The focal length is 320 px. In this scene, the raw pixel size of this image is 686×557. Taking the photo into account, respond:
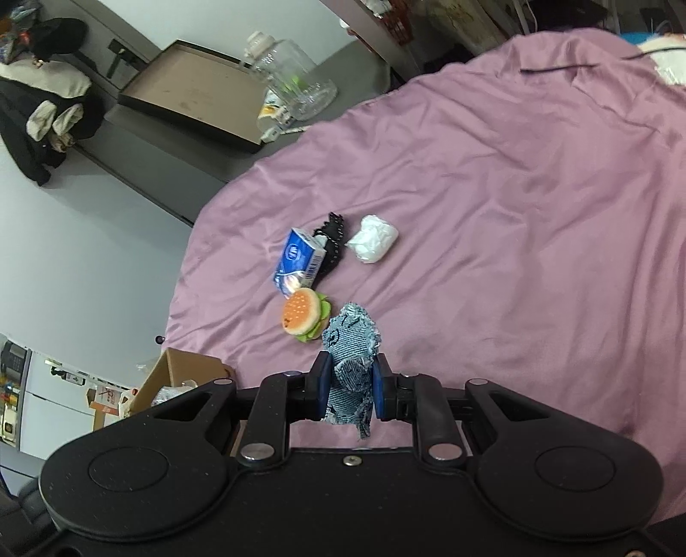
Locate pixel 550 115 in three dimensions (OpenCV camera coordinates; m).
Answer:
(0.210, -0.176, 0.258)

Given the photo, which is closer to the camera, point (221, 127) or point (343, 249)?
point (343, 249)

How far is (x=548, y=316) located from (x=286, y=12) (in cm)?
99.6

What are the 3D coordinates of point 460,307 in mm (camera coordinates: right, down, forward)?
(84, 20, 240)

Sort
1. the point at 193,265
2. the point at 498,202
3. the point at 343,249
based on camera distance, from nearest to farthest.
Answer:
the point at 498,202, the point at 343,249, the point at 193,265

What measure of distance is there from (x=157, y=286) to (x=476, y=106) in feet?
5.307

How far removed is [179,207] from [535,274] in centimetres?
173.8

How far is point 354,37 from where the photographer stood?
74.5 cm

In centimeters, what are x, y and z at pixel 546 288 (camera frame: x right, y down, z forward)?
(14.4, 0.5, 20.8)

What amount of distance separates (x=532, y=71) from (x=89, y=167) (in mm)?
1794

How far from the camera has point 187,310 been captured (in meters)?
0.521

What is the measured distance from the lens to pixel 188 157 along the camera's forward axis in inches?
26.16

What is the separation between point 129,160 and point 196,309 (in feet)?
4.059

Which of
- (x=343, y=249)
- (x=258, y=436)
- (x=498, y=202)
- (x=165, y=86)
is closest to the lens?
(x=258, y=436)

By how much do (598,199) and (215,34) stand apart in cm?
108.5

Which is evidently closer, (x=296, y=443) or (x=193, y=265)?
(x=296, y=443)

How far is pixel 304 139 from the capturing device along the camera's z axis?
509mm

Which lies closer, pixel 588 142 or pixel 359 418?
pixel 359 418

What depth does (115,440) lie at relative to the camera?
0.048 metres

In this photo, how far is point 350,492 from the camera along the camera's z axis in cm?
4.7

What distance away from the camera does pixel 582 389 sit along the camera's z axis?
0.162 meters

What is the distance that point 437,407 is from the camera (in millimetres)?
77

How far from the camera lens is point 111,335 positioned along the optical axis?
46.01 inches
